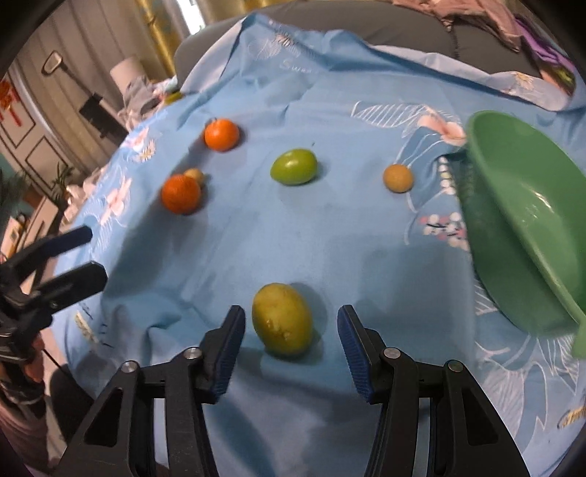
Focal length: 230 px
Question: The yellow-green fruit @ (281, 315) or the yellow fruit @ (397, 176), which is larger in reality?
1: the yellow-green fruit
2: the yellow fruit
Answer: 1

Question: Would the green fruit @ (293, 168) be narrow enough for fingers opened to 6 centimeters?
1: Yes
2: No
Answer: 1

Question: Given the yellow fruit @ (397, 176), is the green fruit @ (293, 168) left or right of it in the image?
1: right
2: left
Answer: 2

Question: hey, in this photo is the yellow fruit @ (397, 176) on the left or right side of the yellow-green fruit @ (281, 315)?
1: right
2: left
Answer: 1

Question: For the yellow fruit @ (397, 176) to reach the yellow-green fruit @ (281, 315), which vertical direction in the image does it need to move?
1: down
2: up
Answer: 1

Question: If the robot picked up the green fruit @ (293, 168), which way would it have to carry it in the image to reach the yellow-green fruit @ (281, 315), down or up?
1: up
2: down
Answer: 2

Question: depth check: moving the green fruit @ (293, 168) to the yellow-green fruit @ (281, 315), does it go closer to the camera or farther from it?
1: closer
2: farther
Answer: 1

